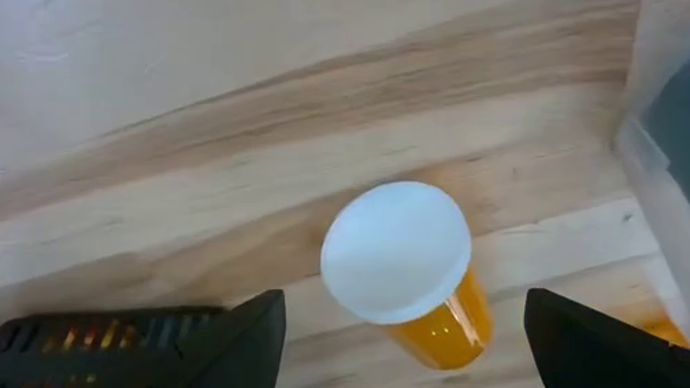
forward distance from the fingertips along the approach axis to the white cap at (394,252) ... 2 cm
